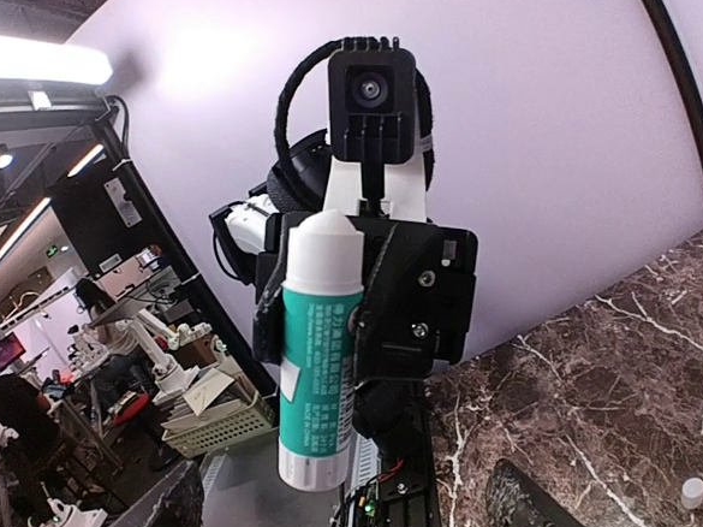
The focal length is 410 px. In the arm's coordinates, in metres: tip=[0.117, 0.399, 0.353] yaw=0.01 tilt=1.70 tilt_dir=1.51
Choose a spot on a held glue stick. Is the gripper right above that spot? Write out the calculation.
Held glue stick: at (319, 359)
Spot straight below the gripper: below the picture
Offset right in the picture ≈ 0.005 m
Offset up in the picture ≈ 0.024 m
Picture right, in the arm's axes = (cos(yaw), sin(yaw)) = (cos(0.01), sin(0.01)) = (1.000, 0.010)
Picture up, in the arm's axes = (-sin(yaw), cos(yaw)) = (-0.010, 1.000)
Move = offset right · picture right + offset up · picture up = 0.005 · (1.000, 0.010) + 0.024 · (-0.010, 1.000) = (0.005, 0.024) m
New position = tip + move = (0.117, 0.399) + (0.005, 0.024) = (0.122, 0.423) m
Length of the move = √(0.005² + 0.024²) = 0.025 m
Lined up (within 0.02 m)? 0.025 ≥ 0.02, so no
